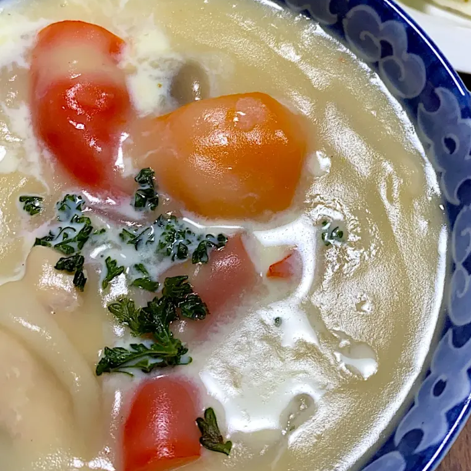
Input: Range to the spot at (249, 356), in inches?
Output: The estimated depth of the spot at (249, 356) from the camera is 8.3 in.
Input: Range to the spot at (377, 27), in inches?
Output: The estimated depth of the spot at (377, 27) from the camera is 9.1 in.
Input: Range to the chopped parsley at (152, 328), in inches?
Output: The estimated depth of the chopped parsley at (152, 328) from the camera is 8.1 in.
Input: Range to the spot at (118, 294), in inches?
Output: The estimated depth of the spot at (118, 294) from the camera is 8.4 in.
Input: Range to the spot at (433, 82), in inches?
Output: The estimated depth of the spot at (433, 82) from the camera is 8.8 in.
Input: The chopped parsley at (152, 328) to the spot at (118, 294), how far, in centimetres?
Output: distance from the chopped parsley at (152, 328) to the spot at (118, 294) is roughly 1.3 cm
